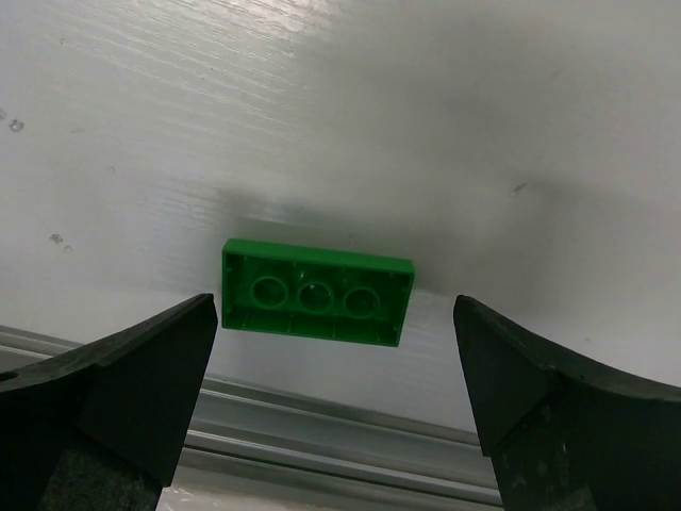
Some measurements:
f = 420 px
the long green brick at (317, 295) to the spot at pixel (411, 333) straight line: 4 cm
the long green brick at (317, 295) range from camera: 15 cm
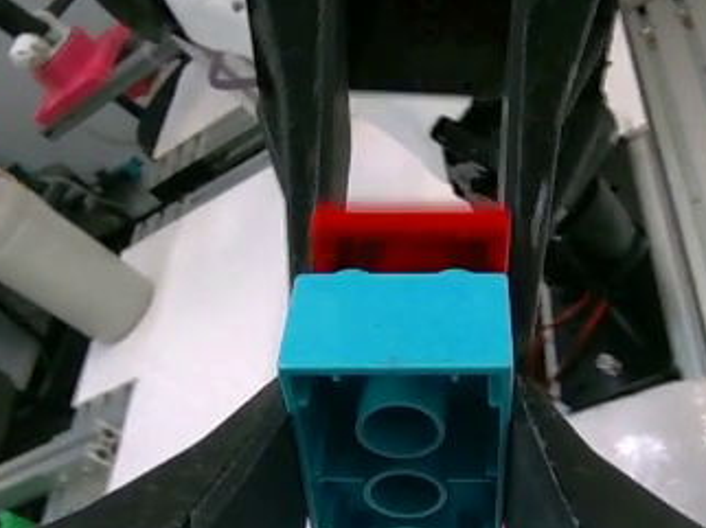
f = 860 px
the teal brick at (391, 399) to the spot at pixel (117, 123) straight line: 177 cm
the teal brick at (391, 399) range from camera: 12 cm
